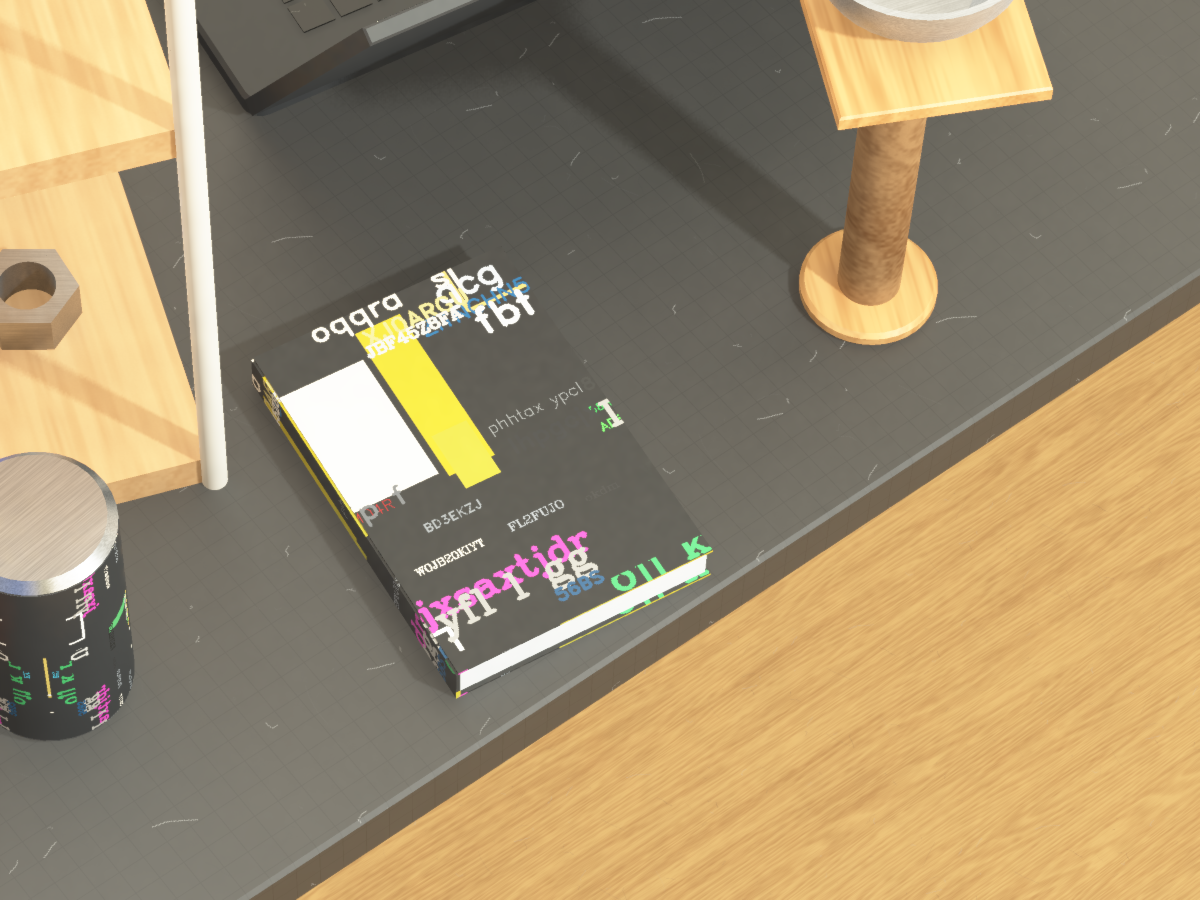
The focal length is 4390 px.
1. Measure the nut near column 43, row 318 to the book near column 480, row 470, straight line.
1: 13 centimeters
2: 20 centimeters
2
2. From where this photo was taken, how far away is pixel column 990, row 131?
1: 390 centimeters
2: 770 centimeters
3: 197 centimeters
3
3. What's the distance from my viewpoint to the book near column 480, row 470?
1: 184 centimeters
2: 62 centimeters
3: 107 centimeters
1
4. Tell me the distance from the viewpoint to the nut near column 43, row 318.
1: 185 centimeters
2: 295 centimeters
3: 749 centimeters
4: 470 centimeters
1
